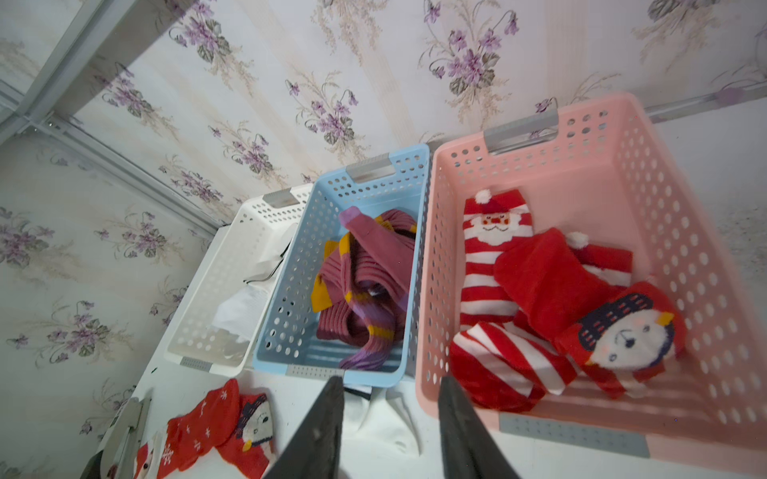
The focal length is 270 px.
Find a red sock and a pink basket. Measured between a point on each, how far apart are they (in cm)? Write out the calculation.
Red sock: pixel (627, 336), depth ~ 20.9 cm
Pink basket: pixel (600, 182), depth ~ 32.2 cm
Gap in the image plane ~ 15.1 cm
Depth gap = 32.2 - 20.9 = 11.3 cm
Total distance = sqrt(gap in the image plane**2 + depth gap**2) = sqrt(15.1**2 + 11.3**2) = 18.9 cm
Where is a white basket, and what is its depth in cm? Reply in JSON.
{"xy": [267, 213], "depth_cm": 57.6}
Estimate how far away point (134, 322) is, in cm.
63.2
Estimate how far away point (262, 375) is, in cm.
42.2
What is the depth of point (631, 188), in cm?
28.7
